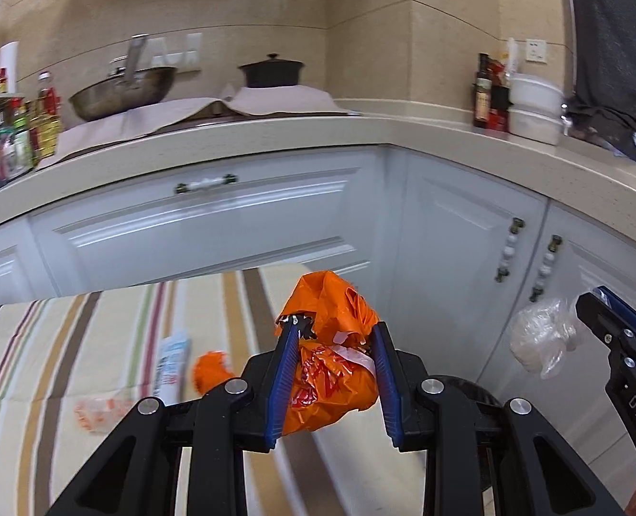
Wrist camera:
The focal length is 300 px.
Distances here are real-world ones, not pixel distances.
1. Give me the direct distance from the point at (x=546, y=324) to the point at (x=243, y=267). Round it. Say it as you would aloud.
fifty-seven centimetres
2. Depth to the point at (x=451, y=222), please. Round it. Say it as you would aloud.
fifty-four centimetres
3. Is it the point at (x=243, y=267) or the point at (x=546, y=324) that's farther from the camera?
the point at (x=243, y=267)
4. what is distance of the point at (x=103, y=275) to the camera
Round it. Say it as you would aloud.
forty-nine centimetres
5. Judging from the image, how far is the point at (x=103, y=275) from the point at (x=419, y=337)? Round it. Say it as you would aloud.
seventy-six centimetres
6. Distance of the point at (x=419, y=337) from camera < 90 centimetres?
yes
